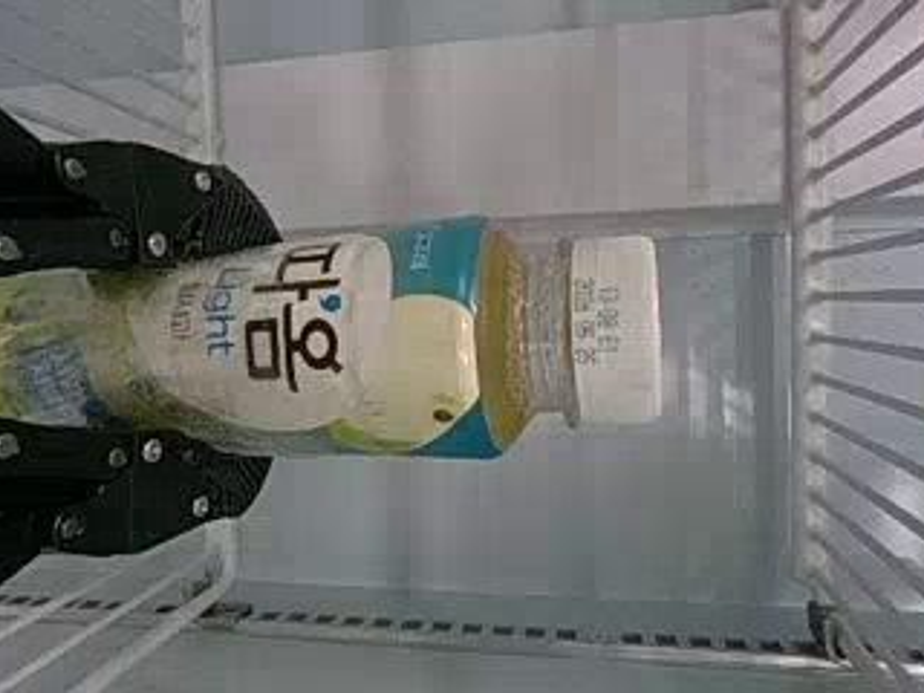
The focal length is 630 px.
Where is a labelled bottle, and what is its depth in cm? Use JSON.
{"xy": [394, 342], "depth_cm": 12.4}
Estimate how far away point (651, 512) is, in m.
0.30
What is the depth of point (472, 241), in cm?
12.6
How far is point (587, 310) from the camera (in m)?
0.12
